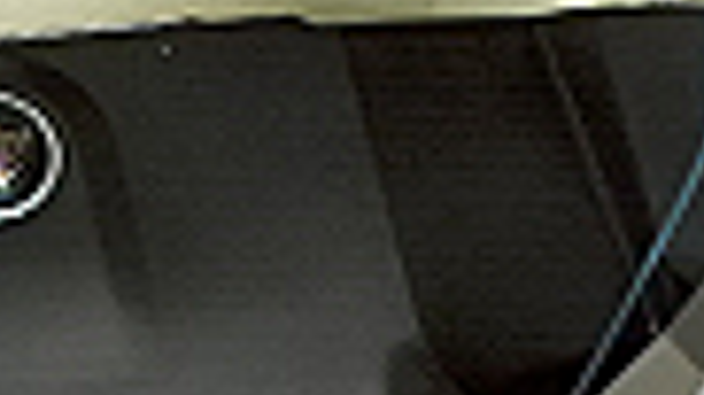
### Tell me the distance between the camera and the surface at (398, 298).
0.366 metres.

### The surface at (669, 174) and the surface at (50, 367): which is further from the camera?
The surface at (669, 174).

### How far from the camera would you say the surface at (104, 205) is?
0.340 metres.

### What is the direct line distance between the surface at (235, 42) and the surface at (398, 298)?
0.155 metres.

### From the camera, how far is the surface at (58, 120)?
0.336 metres.

### How far does the camera sit from the surface at (166, 50)?
0.364 metres.

